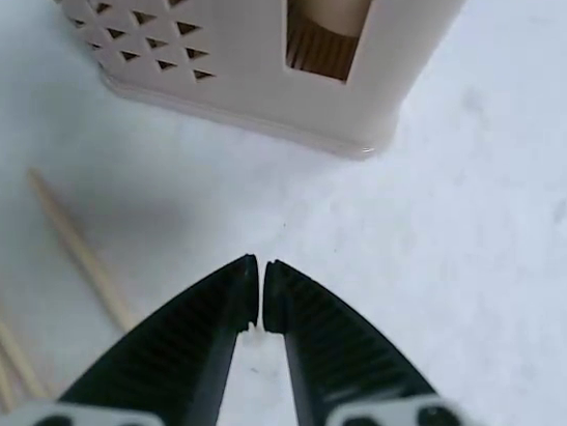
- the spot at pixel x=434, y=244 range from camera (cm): 20.9
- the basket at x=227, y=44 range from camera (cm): 17.0
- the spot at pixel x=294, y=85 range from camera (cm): 18.5
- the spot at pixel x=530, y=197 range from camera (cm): 21.6
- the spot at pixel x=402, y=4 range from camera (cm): 12.9
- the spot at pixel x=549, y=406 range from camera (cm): 19.1
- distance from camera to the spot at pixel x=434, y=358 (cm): 19.6
